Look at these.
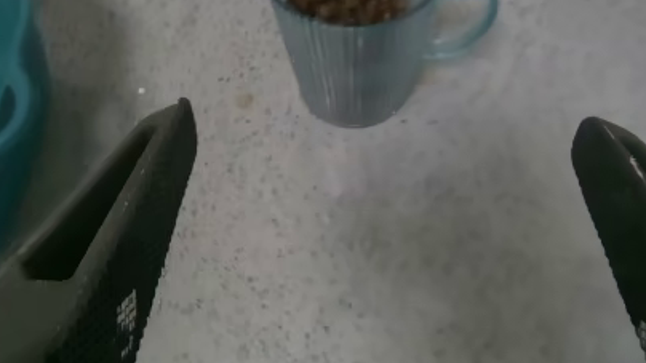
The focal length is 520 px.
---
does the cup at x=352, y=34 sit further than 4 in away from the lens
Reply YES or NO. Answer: YES
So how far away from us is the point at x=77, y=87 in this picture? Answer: 13.3 in
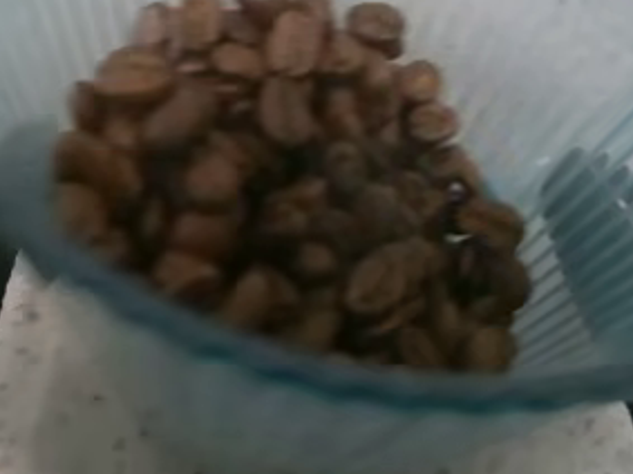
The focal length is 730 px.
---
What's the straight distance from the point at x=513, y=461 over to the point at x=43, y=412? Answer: 3.7 in
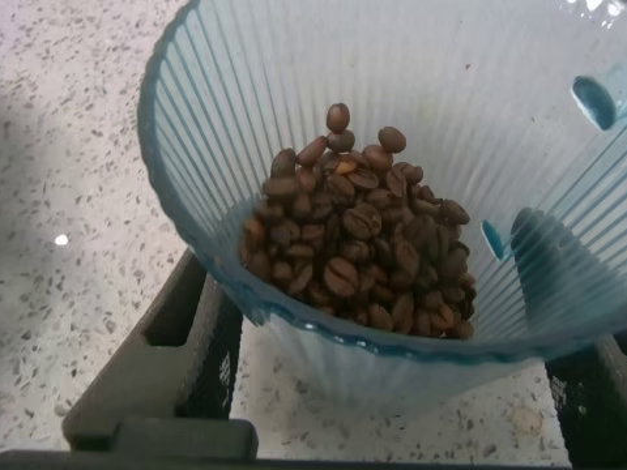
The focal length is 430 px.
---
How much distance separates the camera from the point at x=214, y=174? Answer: 4.1 in
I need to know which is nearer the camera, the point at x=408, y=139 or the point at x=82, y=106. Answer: the point at x=408, y=139
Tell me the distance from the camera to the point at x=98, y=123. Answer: 8.0 in
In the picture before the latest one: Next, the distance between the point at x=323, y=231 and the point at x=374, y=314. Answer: 0.5 in
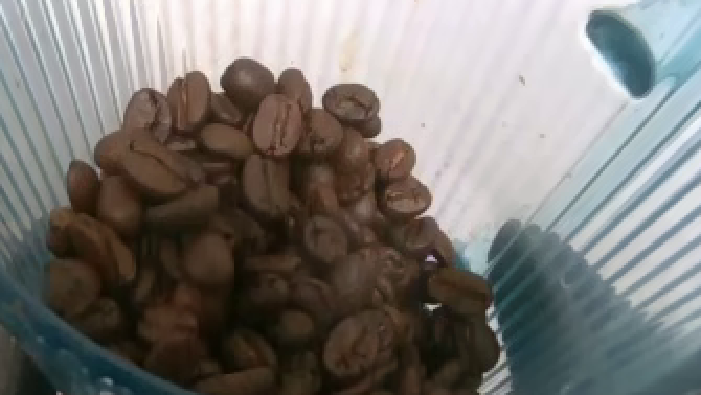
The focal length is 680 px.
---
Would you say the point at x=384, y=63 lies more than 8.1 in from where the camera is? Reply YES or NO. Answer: NO
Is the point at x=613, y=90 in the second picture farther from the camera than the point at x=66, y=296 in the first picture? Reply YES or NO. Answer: YES
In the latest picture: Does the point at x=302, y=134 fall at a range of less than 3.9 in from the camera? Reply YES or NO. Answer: NO
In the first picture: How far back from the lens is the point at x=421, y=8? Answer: 8.7 in
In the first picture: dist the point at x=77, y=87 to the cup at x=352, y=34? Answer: 8.1 in
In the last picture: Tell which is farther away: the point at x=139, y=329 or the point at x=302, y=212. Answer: the point at x=302, y=212
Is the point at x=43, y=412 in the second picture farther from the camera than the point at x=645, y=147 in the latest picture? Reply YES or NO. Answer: YES
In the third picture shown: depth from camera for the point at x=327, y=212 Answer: 4.6 in
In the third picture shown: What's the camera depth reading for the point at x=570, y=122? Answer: 4.2 in
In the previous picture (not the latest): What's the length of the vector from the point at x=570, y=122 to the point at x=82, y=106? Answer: 8.0 in
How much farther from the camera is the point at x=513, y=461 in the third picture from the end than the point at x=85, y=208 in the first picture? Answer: 2.6 in
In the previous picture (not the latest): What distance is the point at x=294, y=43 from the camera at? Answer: 4.5 in
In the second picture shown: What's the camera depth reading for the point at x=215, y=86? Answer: 4.3 in
